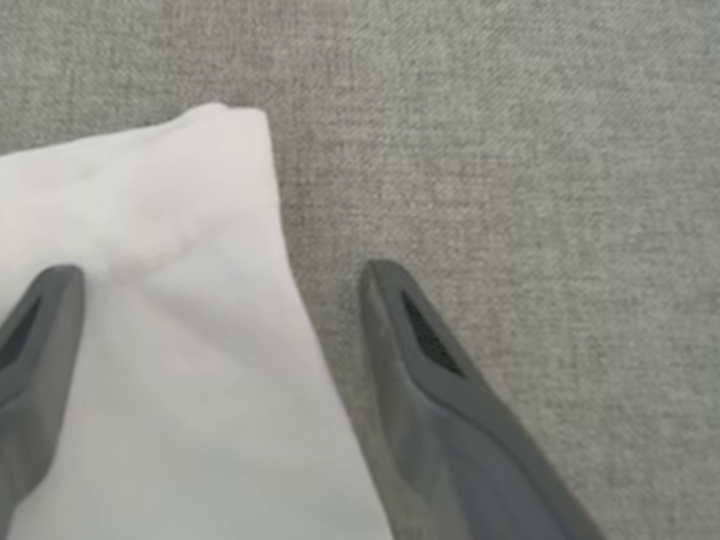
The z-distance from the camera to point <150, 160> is 10 centimetres.
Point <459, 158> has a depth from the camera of 11 centimetres.
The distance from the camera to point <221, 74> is 11 centimetres.
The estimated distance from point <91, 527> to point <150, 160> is 5 centimetres.
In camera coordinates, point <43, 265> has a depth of 10 centimetres.
